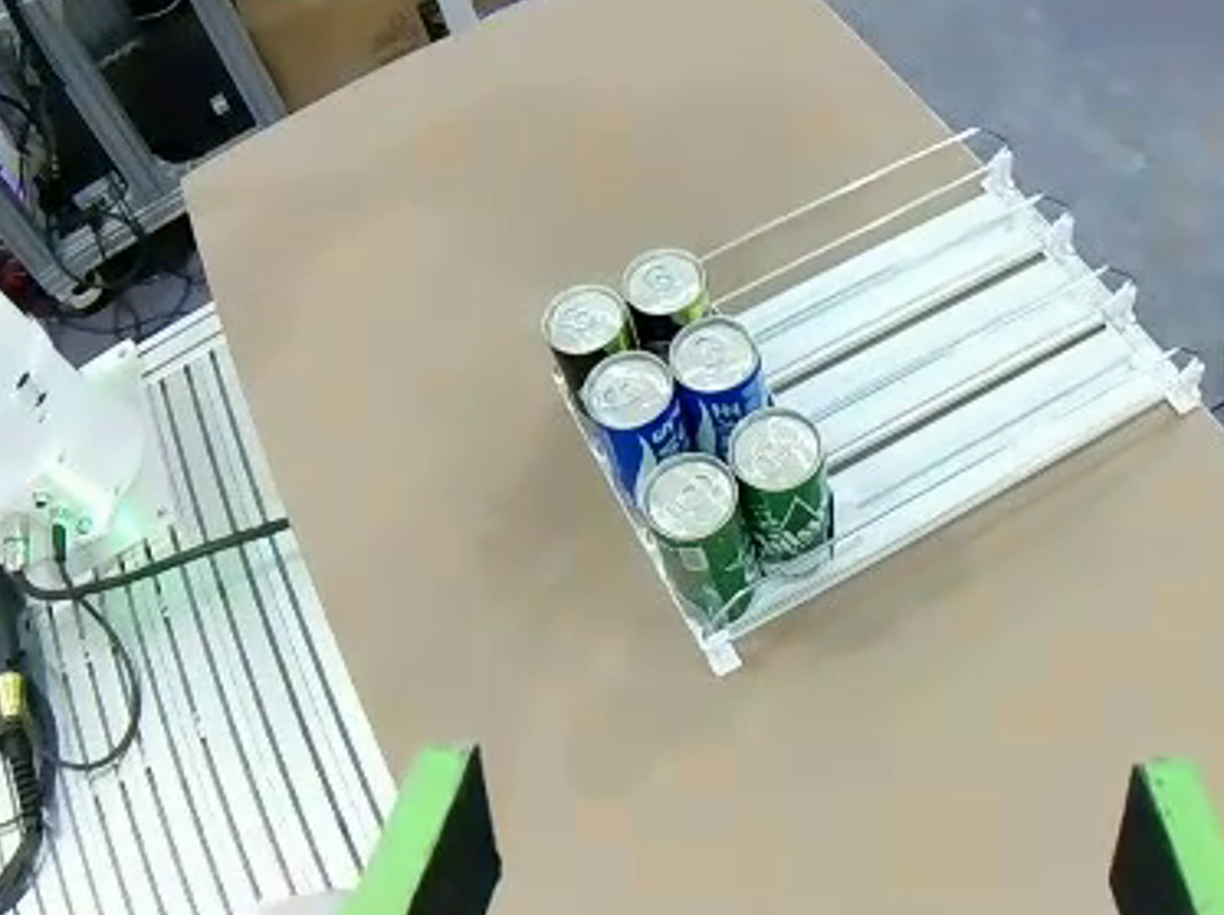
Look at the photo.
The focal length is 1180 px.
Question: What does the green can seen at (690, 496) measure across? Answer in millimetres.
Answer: 48

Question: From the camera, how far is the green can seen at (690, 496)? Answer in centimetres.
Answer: 62.9

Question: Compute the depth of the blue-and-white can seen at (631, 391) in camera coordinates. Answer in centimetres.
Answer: 66.1

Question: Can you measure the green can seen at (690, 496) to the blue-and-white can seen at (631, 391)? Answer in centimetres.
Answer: 7.5

